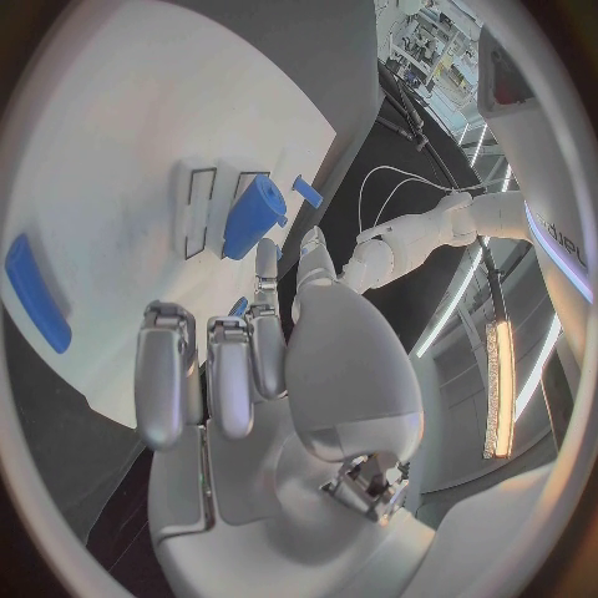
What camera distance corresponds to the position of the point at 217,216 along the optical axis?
0.380ft

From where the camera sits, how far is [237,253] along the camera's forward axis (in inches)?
5.72

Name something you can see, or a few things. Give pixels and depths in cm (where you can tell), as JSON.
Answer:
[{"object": "small blue peg", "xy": [308, 189], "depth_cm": 21.2}, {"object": "blue cylinder", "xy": [254, 216], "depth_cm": 11.8}, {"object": "long blue bar", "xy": [35, 293]}]

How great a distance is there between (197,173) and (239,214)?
4.6 cm

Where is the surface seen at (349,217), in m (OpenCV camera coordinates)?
(0.253, -0.290, 0.693)

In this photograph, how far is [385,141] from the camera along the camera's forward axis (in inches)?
19.80

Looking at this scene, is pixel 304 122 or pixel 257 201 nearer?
pixel 257 201

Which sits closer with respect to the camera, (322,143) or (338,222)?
(322,143)

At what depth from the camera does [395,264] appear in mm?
342

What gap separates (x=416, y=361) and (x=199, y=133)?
2.781 meters

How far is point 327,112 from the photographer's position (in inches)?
6.85

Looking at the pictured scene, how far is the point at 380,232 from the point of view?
1.119 ft

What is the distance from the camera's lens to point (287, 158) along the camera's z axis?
0.559ft

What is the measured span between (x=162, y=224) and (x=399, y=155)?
784mm

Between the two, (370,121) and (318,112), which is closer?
(318,112)

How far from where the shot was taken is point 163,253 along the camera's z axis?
101 millimetres

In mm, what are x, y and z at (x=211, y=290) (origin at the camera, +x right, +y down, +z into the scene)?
(-105, -9, 204)

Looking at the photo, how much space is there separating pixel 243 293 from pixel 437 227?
479mm
